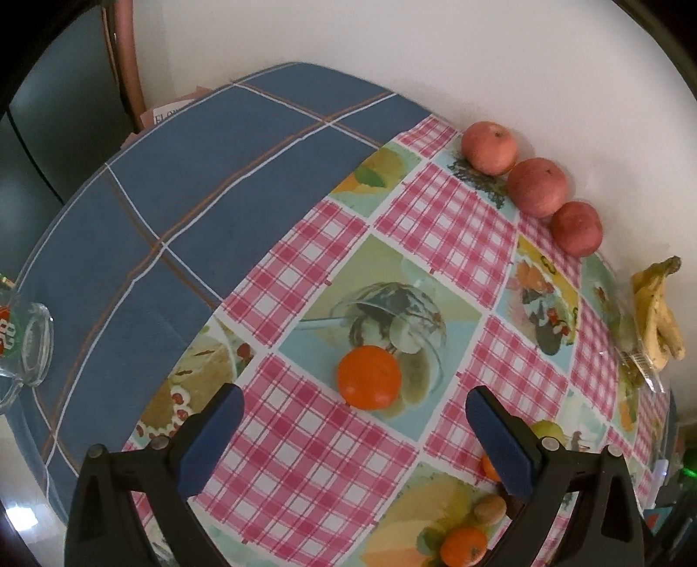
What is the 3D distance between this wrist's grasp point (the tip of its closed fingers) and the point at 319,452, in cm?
6.3

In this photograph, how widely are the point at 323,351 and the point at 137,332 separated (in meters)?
0.140

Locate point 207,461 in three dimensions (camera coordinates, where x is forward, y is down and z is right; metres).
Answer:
(0.067, 0.050, -0.047)

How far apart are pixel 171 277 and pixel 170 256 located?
0.019 metres

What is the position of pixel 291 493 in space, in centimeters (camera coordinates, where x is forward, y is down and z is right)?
(13.7, 11.8, -3.9)

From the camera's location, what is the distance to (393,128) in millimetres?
270

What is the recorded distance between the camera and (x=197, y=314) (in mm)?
163

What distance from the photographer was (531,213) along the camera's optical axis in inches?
10.07

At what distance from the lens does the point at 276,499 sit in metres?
0.133

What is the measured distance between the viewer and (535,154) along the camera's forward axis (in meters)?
0.267

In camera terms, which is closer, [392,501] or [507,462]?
[507,462]

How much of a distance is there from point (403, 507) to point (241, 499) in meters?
0.108

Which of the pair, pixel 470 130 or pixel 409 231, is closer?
pixel 409 231

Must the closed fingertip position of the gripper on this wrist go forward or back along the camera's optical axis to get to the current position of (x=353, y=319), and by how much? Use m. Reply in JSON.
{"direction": "forward", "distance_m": 0.052}

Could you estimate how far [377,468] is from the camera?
0.498ft

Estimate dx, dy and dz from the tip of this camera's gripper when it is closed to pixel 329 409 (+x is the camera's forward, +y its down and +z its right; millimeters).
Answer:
(29, 30, -14)

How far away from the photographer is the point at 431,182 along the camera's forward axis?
239 millimetres

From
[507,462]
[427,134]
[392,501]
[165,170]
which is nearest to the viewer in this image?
[507,462]

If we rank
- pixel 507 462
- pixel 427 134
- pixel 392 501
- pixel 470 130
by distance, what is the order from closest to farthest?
pixel 507 462 → pixel 392 501 → pixel 470 130 → pixel 427 134

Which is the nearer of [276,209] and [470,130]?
[276,209]

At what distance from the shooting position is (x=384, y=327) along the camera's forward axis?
0.185 m

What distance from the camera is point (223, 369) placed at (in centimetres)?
15.5

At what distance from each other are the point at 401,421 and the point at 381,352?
0.178 ft

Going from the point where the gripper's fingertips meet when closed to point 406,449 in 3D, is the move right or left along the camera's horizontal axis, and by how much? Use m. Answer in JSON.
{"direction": "right", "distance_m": 0.036}

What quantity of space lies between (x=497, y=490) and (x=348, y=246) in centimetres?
23.3

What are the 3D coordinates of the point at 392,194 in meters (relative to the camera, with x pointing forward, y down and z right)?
(0.224, -0.101, 0.036)
